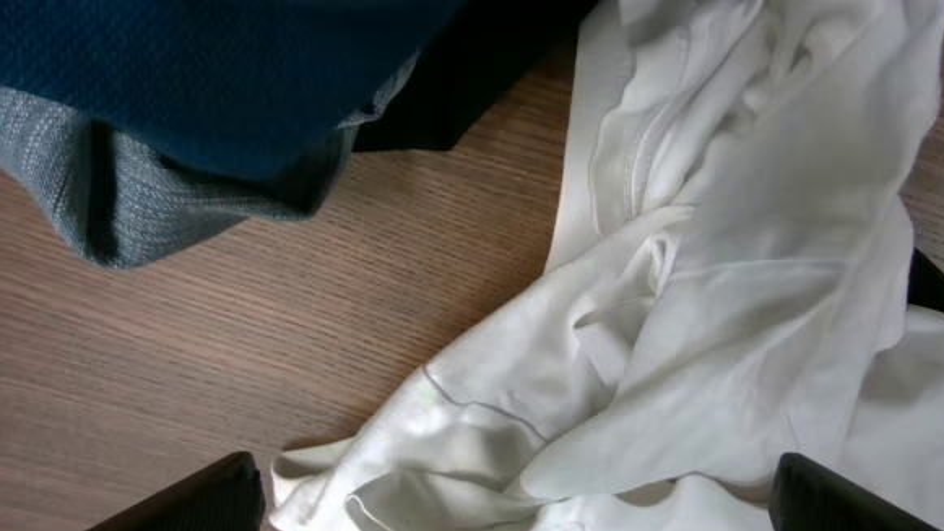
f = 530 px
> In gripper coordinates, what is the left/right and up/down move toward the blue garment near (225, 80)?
Left by 44 millimetres and up by 66 millimetres.
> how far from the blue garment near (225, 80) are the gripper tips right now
81 millimetres.
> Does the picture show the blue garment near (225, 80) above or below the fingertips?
Above.
